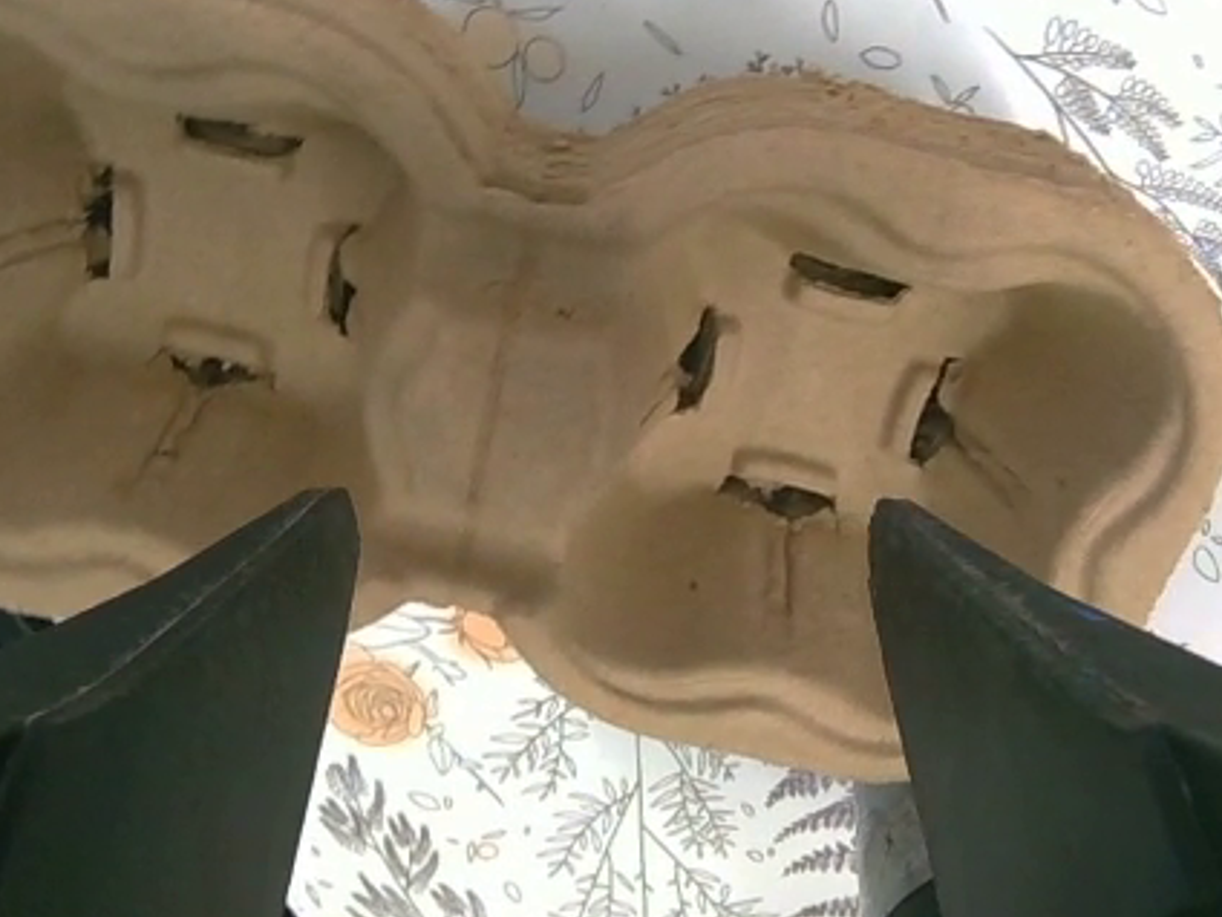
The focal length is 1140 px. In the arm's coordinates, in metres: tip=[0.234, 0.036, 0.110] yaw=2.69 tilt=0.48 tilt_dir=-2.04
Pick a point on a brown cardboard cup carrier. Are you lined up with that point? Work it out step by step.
Brown cardboard cup carrier: at (168, 232)
Where the gripper would land: (607, 450)
Error right in the image ≈ -0.078 m
Error up in the image ≈ 0.022 m
Image right, in the arm's axes = (cos(yaw), sin(yaw)) = (cos(2.69), sin(2.69)) = (-0.900, 0.436)
Image up, in the arm's axes = (-sin(yaw), cos(yaw)) = (-0.436, -0.900)
Move = error right × image right + error up × image up = -0.078 × (-0.900, 0.436) + 0.022 × (-0.436, -0.900) = (0.061, -0.054) m
Goal = tip + move = (0.234, 0.036) + (0.061, -0.054) = (0.295, -0.018) m
Distance to move = √(0.061² + (-0.054)²) = 0.081 m
Lined up (within 0.02 m)? 0.081 ≥ 0.02, so no
